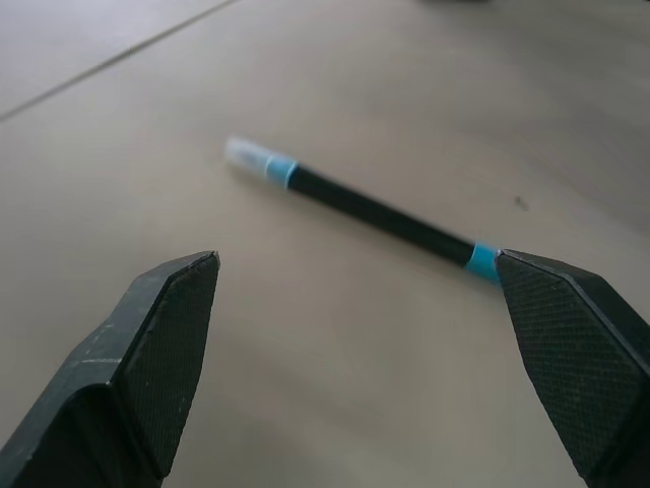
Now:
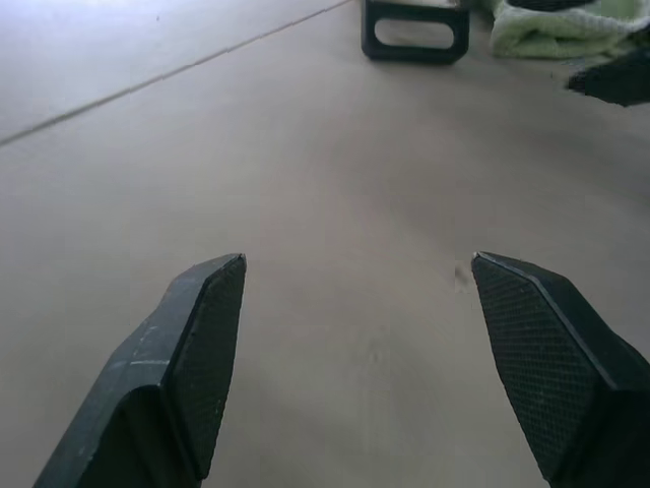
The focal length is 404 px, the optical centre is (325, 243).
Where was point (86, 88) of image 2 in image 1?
[150, 17]
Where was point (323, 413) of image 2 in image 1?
[437, 308]
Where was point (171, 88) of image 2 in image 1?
[232, 18]
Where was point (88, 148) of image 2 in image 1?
[170, 79]
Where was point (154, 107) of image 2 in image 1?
[222, 37]
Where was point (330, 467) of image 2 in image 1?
[452, 347]
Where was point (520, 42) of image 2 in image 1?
out of view
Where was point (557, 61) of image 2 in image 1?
out of view
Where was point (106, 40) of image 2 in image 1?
out of view
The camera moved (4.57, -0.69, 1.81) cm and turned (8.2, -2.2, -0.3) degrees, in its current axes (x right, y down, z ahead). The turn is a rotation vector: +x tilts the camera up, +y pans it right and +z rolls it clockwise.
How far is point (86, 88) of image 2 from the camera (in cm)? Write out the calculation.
Match in image 1: (150, 17)
Lens distortion: small
With the camera's turn undone = (150, 17) rotated by (-8.2, 2.2, 0.3) degrees = (180, 90)
Parallax in x = 180 − 86 = 94 px
Pixels from centre = 180 − 325 = -145 px
Depth = (focal length × move right − pixels from centre × move ahead) ÷ parallax = (404 × 4.57 − (-145) × 1.81) ÷ 94 = (1846.28 − (-262.45)) ÷ 94 = 2108.73 ÷ 94 = 22.4 cm
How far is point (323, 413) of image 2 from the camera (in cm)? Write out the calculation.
Match in image 1: (437, 308)
Lens distortion: small
With the camera's turn undone = (437, 308) rotated by (-8.2, 2.2, 0.3) degrees = (458, 371)
Parallax in x = 458 − 323 = 135 px
Pixels from centre = 458 − 325 = 133 px
Depth = (focal length × move right − pixels from centre × move ahead) ÷ parallax = (404 × 4.57 − 133 × 1.81) ÷ 135 = (1846.28 − 240.73) ÷ 135 = 1605.55 ÷ 135 = 11.9 cm
